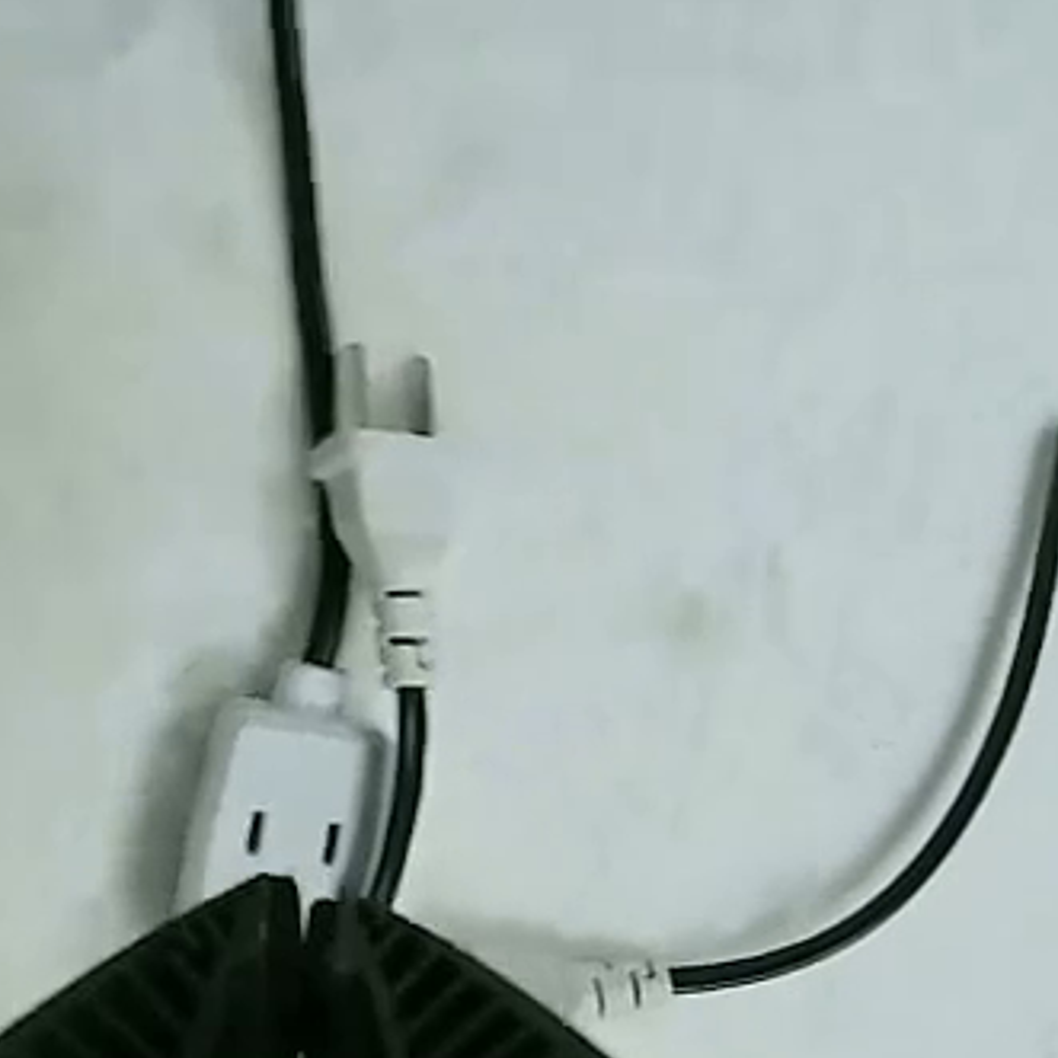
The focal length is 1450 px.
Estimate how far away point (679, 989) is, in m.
0.263
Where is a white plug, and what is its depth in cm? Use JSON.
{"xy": [289, 778], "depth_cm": 23.5}
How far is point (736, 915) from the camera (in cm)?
26.5
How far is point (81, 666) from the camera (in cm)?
24.4
